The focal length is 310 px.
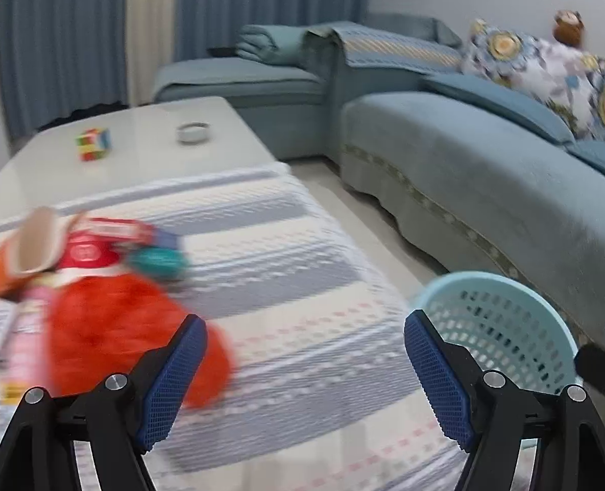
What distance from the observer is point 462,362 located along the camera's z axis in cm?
7.7

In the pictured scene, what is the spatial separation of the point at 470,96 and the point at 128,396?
1.271 meters

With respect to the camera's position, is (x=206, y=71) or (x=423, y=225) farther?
(x=206, y=71)

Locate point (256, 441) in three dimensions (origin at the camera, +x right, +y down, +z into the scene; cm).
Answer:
(-3.1, 13.0, 17.7)

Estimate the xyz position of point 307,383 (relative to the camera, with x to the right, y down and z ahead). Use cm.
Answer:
(0.3, 10.2, 21.6)

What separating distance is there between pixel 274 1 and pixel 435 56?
1.359m

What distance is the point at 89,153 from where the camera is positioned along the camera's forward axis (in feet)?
1.738

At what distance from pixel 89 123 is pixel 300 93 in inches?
32.79

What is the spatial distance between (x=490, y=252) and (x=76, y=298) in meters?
0.811

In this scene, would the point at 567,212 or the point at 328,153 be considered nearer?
the point at 567,212

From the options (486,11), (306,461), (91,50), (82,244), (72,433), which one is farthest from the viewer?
(91,50)

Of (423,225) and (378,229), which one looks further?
(378,229)

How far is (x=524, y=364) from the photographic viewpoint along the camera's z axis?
15.22 inches

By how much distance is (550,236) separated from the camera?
514 millimetres

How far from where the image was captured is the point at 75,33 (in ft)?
4.345

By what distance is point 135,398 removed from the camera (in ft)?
0.213

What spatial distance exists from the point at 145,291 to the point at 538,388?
0.521 metres

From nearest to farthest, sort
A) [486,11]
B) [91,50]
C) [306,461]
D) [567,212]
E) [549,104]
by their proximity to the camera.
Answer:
[306,461] → [567,212] → [549,104] → [486,11] → [91,50]

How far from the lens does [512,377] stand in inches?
16.04

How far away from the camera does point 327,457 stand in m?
0.171

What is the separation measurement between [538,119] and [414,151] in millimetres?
478

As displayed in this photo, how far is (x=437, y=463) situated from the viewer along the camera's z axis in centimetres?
16.1

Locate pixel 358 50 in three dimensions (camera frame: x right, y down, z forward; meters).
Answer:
(0.205, -0.724, 0.989)
